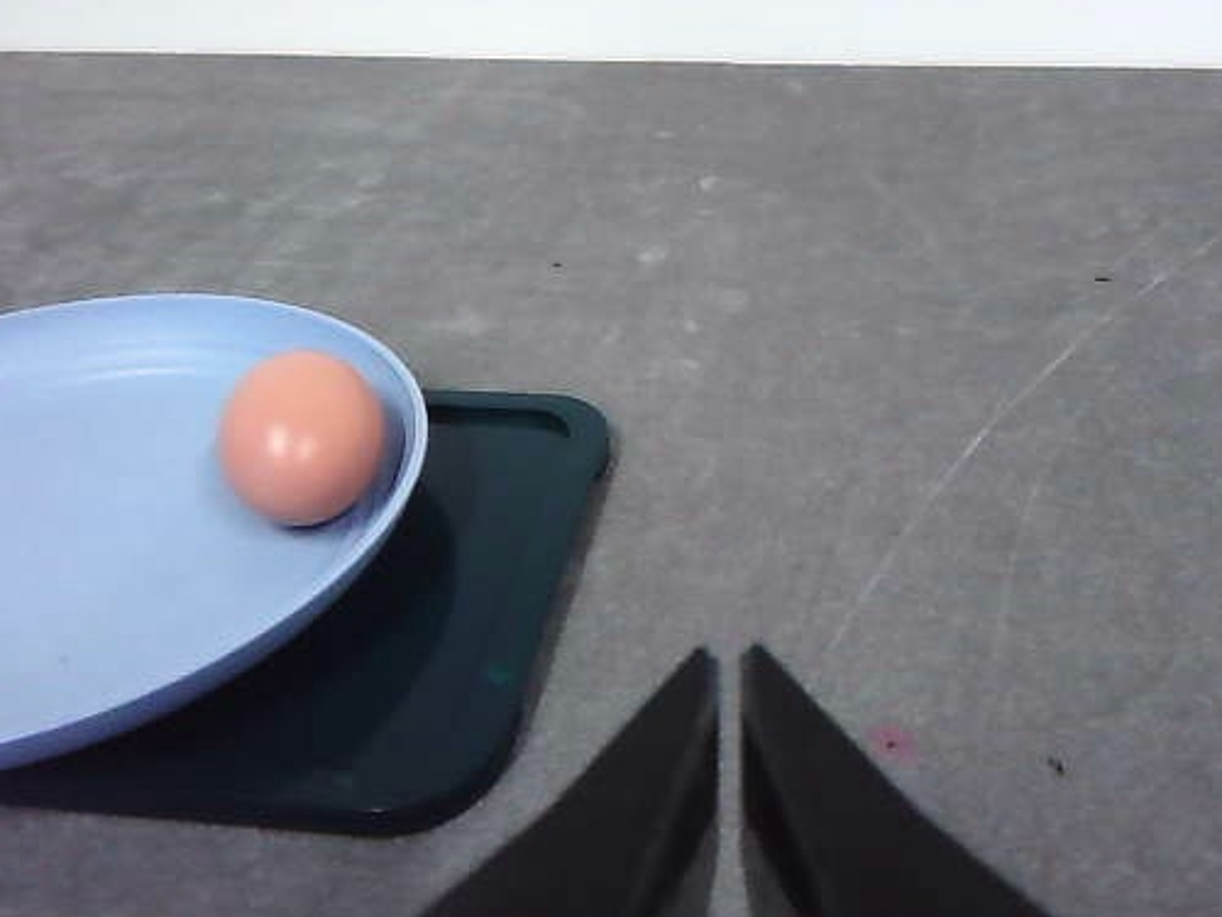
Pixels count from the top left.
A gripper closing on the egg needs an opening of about 4.5 cm.
